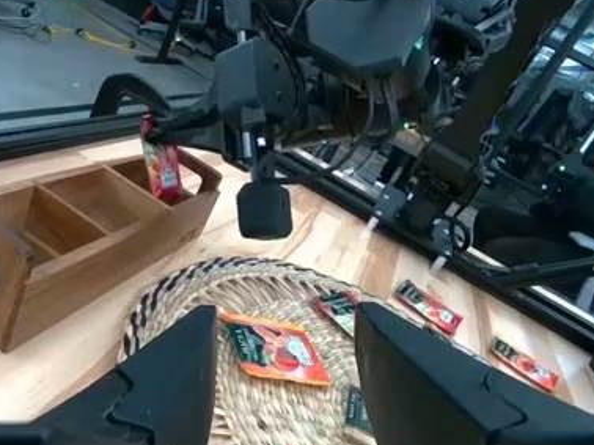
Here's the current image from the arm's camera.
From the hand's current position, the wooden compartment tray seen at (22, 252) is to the left.
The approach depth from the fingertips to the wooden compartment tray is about 141 mm.
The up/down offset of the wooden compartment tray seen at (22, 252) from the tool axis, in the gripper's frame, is 37 mm down.
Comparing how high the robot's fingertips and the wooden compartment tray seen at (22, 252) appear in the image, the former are lower.
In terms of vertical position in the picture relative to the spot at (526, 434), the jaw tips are further up.
